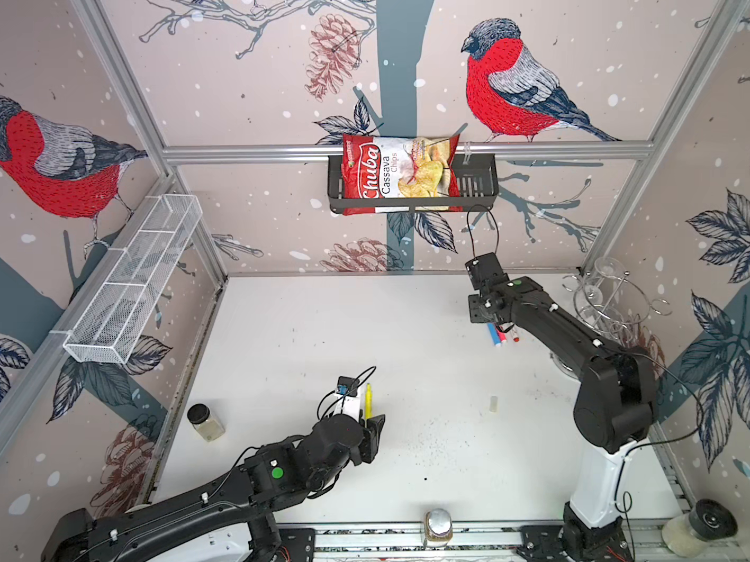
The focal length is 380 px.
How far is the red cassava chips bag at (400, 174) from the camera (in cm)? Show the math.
Endpoints: (399, 136), (402, 211)
Physical span ~ 16.5 cm
Span in pixels = sqrt((402 - 399)**2 + (211 - 136)**2) = 75 px
Distance = focal length * physical span / span in pixels = 380 * 16.5 / 75 = 83.6 cm
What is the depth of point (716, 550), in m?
0.744
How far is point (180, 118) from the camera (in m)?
0.900
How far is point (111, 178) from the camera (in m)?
0.811
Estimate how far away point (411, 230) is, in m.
1.174
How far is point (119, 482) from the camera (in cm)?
80.9
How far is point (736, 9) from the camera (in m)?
0.721
